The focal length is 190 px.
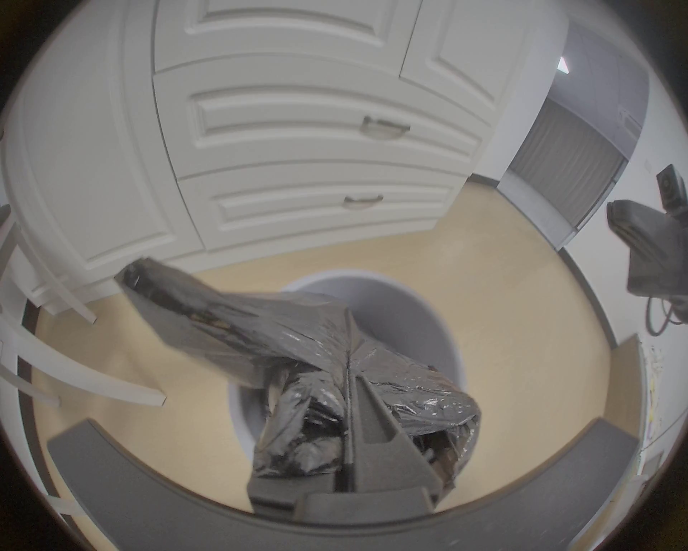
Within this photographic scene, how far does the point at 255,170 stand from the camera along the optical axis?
29.2 cm

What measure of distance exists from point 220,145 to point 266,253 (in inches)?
11.60

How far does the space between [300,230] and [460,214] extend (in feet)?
2.938

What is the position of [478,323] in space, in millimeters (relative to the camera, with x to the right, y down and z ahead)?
(427, 150, 497)

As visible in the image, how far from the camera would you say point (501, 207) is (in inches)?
47.56

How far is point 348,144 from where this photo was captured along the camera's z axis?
0.318m

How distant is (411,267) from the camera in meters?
0.576

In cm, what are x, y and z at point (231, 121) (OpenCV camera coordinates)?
(-17.3, -23.9, 20.7)

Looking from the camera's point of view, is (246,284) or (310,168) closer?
(310,168)

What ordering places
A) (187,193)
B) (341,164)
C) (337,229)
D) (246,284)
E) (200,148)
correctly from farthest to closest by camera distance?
(337,229) > (246,284) > (341,164) > (187,193) > (200,148)

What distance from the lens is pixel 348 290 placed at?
22.6 centimetres

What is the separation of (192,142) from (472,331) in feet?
2.564

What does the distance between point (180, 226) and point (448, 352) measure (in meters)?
0.510

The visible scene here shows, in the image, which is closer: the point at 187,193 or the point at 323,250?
the point at 187,193

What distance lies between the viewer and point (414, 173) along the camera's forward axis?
438 mm

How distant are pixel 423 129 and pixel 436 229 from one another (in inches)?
18.99

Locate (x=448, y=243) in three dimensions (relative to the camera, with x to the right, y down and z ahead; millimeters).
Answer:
(438, -137, 703)

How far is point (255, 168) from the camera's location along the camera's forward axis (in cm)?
28.8

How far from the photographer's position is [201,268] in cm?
42.0

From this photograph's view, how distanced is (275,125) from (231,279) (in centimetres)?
36.7

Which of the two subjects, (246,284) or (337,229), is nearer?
(246,284)

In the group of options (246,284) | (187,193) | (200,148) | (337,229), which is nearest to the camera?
(200,148)

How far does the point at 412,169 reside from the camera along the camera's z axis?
42.2 centimetres
